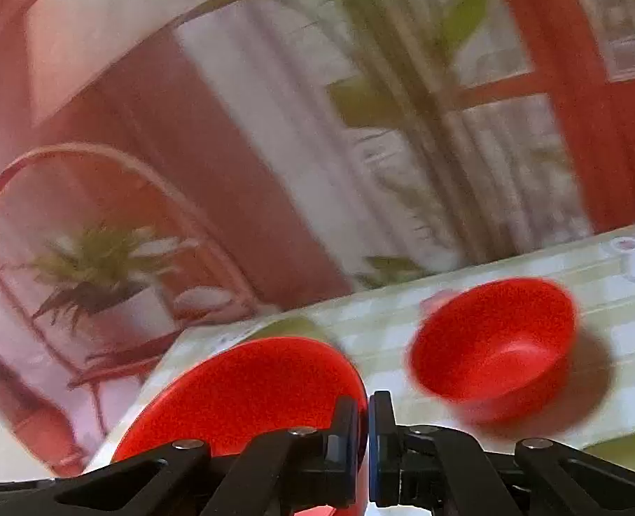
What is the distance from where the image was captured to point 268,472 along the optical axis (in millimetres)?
79

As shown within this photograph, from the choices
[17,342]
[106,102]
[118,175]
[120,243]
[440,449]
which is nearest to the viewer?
[440,449]

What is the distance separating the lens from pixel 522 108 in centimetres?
43.7

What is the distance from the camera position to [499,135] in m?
0.46

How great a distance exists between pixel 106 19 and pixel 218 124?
172 millimetres

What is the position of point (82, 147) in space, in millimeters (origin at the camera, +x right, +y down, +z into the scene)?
(-282, -133, 574)

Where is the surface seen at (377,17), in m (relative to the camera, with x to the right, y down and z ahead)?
(0.050, -0.214, 0.430)

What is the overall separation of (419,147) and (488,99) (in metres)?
0.08

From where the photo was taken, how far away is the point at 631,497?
0.06 meters

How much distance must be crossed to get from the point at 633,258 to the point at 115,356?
747 mm

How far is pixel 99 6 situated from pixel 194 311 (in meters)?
0.42

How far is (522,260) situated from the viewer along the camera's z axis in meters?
0.48

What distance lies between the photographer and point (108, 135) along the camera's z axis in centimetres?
55.9

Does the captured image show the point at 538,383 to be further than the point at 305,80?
No

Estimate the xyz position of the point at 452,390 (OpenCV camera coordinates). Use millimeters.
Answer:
(92, 90, 341)

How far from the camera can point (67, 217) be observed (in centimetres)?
64.3

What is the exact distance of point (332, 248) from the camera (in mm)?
602

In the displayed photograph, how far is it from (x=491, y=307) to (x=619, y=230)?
0.619 ft

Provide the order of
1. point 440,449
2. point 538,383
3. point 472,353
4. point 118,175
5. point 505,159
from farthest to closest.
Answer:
1. point 118,175
2. point 505,159
3. point 472,353
4. point 538,383
5. point 440,449

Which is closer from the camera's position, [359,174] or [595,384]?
[595,384]

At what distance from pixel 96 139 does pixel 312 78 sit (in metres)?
0.27

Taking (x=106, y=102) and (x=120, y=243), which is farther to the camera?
(x=120, y=243)

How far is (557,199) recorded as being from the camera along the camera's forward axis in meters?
0.47
